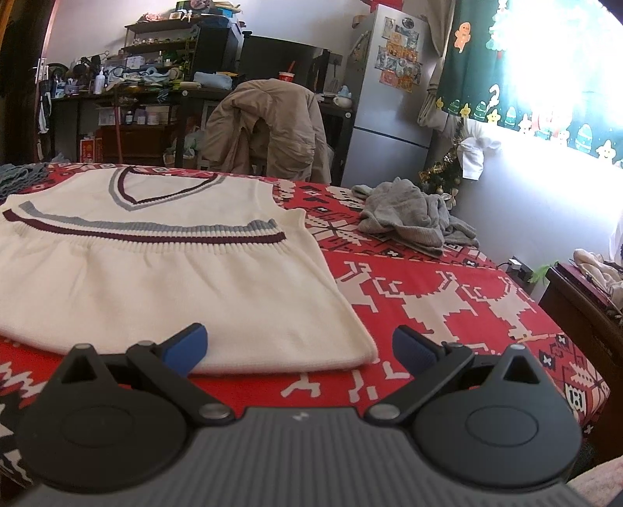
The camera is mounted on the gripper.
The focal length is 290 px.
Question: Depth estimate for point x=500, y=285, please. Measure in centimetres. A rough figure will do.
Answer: 31

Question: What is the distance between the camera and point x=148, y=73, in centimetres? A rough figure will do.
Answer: 144

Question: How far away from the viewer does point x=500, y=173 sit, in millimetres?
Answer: 1047

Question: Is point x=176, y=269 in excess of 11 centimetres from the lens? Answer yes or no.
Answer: yes

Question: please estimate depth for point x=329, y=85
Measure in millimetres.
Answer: 1824

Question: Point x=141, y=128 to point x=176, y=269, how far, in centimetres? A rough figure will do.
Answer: 177

